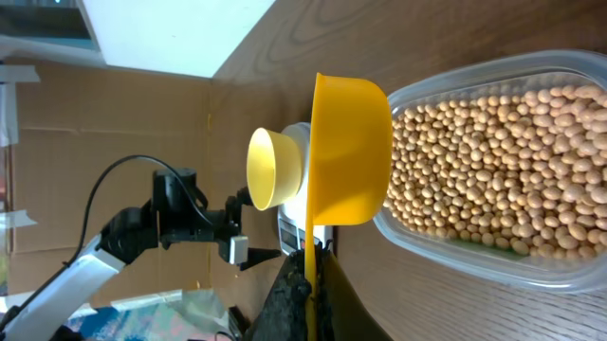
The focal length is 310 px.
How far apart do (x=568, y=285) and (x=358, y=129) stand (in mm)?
120

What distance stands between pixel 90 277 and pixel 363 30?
20.91 inches

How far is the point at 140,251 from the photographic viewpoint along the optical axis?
19.27 inches

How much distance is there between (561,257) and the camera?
5.99 inches

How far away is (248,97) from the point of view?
30.25 inches

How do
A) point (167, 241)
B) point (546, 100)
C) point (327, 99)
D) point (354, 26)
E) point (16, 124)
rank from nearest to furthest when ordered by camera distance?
point (327, 99)
point (546, 100)
point (354, 26)
point (167, 241)
point (16, 124)

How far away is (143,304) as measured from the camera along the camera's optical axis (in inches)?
44.59

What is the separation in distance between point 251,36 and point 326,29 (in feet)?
1.180

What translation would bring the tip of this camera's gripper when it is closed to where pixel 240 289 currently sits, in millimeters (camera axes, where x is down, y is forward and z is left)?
(291, 734, 162)

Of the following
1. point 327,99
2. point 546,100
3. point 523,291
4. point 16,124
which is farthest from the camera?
point 16,124

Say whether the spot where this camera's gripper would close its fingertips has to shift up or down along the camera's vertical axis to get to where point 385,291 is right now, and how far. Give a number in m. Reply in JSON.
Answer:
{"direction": "down", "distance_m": 0.101}

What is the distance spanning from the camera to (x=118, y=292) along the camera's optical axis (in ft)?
3.579

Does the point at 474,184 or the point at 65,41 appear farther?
the point at 65,41

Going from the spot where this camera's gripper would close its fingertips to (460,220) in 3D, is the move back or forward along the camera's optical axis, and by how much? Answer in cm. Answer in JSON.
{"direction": "forward", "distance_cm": 10.5}

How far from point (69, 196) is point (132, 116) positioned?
331 mm

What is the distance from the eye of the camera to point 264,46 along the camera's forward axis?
2.212ft

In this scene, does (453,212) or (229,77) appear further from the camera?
(229,77)

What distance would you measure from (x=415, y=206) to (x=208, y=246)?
3.678 ft

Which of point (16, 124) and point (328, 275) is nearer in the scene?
point (328, 275)

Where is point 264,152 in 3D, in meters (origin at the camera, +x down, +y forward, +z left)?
(-0.025, 0.486, 0.057)

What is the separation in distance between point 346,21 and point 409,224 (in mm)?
293

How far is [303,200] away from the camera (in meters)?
0.433

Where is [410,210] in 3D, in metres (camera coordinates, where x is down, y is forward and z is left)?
(0.031, 0.227, -0.081)

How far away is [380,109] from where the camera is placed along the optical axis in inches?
4.43

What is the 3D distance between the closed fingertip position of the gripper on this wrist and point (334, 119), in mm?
55

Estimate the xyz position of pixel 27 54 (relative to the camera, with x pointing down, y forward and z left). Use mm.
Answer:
(-350, 932, 832)

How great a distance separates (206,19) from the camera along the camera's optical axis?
720mm
